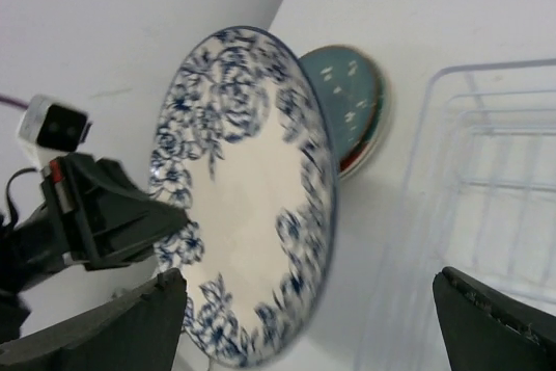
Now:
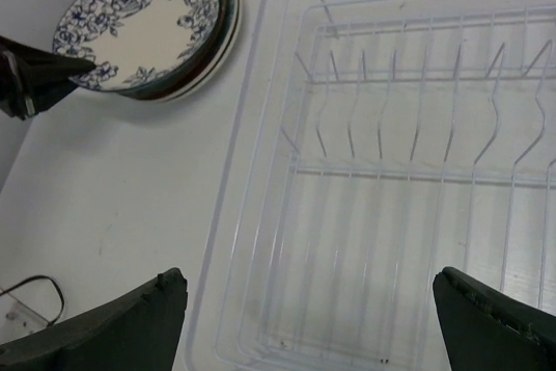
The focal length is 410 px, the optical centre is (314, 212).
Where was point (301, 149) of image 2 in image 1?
[448, 254]
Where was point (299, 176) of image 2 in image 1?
hidden
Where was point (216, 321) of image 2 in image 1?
out of view
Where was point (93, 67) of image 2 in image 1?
hidden
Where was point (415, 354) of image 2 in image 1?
out of view
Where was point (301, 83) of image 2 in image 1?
[451, 183]
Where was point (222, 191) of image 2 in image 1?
[363, 286]
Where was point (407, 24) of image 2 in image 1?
out of view
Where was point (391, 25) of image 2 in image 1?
out of view
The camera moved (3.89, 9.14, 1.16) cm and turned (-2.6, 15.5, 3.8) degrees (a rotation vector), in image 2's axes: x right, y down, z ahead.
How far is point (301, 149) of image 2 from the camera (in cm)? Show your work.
Match in image 1: (448, 254)
Lens distortion: small
Corrected for the turn = (448, 254) rotated by (2.6, -15.5, -3.8) degrees = (334, 229)
Shift in y = 229 - 149 = 80 px
Pixels from centre = 229 - 212 = 17 px
Depth = (focal length * move down - pixels from centre * move ahead) / shift = (410 * 9.14 - 17 * 1.16) / 80 = (3747.4 - 19.72) / 80 = 3727.68 / 80 = 46.6 cm
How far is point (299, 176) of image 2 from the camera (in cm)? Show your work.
Match in image 1: hidden, so can't triangulate
Estimated depth ~ 45.6 cm
